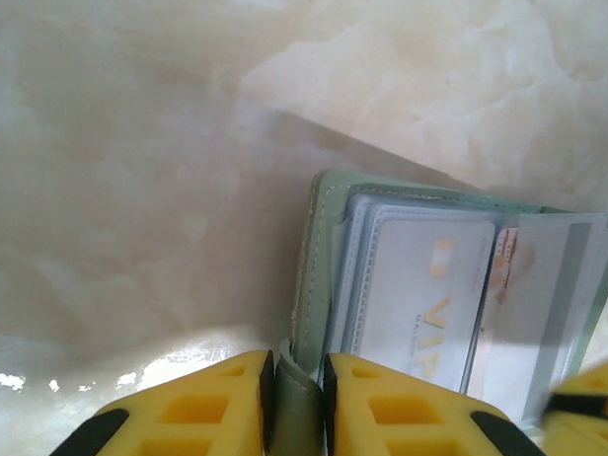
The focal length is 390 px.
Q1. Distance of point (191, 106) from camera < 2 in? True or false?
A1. false

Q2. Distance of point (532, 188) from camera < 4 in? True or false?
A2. false

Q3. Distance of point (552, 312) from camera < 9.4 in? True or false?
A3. true

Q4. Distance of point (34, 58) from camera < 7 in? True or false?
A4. true

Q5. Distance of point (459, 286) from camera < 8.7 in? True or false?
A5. true

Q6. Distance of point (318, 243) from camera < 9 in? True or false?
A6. true

